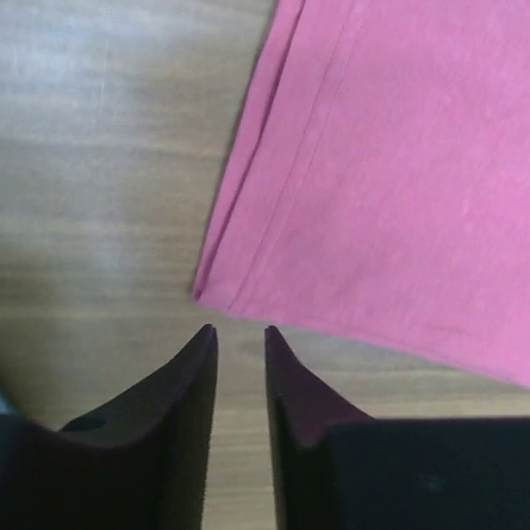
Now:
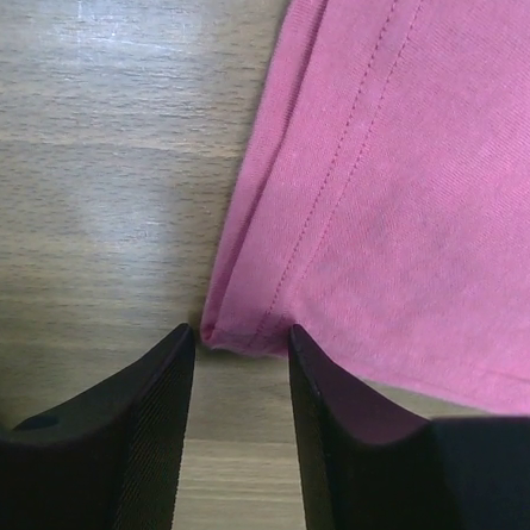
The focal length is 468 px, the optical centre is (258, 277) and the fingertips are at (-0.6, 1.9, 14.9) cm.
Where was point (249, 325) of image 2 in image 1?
[230, 291]
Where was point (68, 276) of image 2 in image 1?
[83, 255]
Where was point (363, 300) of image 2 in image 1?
[319, 268]
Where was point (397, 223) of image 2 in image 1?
[342, 206]
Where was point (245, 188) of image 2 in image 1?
[232, 178]
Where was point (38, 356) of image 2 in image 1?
[51, 326]
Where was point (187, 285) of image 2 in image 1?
[181, 258]
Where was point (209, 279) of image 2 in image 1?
[199, 254]
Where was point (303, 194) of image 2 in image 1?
[273, 185]
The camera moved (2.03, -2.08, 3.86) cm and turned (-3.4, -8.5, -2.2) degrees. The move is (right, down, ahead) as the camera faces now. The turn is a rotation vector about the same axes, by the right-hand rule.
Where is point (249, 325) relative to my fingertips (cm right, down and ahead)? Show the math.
In image 1: (230, 291)
Lens distortion: small
Without the rotation = (230, 291) rotated by (3.4, 8.5, 2.2) degrees = (300, 263)
Shift in y = 263 - 325 = -62 px
Pixels from centre = 263 - 277 = -14 px
Depth = (focal length × move down - pixels from centre × move ahead) / shift = (468 × (-2.08) - (-14) × 3.86) / (-62) = (-973.44 - (-54.04)) / (-62) = -919.4 / (-62) = 14.8 cm
Right of the camera = (x - centre x) × depth / focal length = (249 - 258) × 14.8 / 468 = -0.3 cm
Down from the camera = (y - centre y) × depth / focal length = (325 - 277) × 14.8 / 468 = 1.5 cm
From the fingertips = (right, down, depth) - fingertips = (-0.3, 1.5, 14.8) - (-0.6, 1.9, 14.9) = (0.3, -0.4, -0.1) cm
Between the fingers? yes
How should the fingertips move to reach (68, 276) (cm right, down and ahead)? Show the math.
In image 1: (83, 255)
Lens distortion: small
Without the rotation = (83, 255) rotated by (3.4, 8.5, 2.2) degrees = (159, 223)
Shift in x = 159 - 68 = 91 px
Pixels from centre = 159 - 258 = -99 px
Depth = (focal length × move right - pixels from centre × move ahead) / shift = (468 × 2.03 - (-99) × 3.86) / 91 = (950.04 - (-382.14)) / 91 = 1332.18 / 91 = 14.6 cm
Right of the camera = (x - centre x) × depth / focal length = (68 - 258) × 14.6 / 468 = -5.9 cm
Down from the camera = (y - centre y) × depth / focal length = (276 - 277) × 14.6 / 468 = 0.0 cm
From the fingertips = (right, down, depth) - fingertips = (-5.9, 0.0, 14.6) - (-0.6, 1.9, 14.9) = (-5.3, -1.9, -0.3) cm
Between the fingers? no
